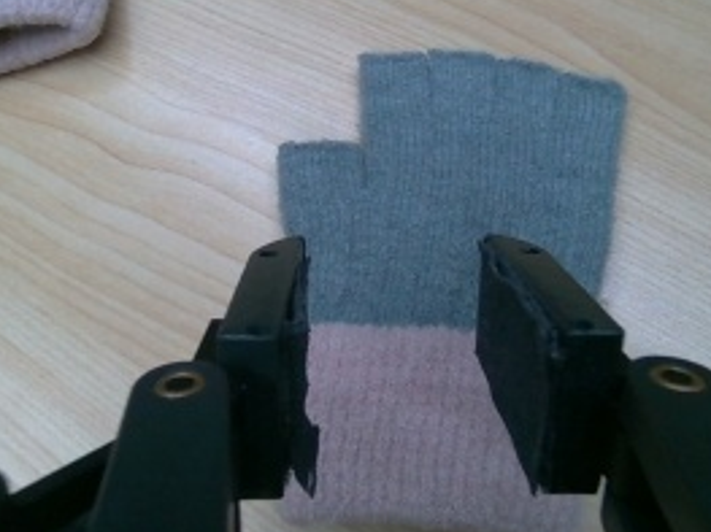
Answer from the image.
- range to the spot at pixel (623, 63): 21 centimetres
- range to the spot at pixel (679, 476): 6 centimetres
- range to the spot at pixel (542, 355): 7 centimetres
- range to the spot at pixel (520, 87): 20 centimetres
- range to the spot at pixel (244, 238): 19 centimetres
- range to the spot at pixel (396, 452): 17 centimetres
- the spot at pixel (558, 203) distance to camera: 19 centimetres
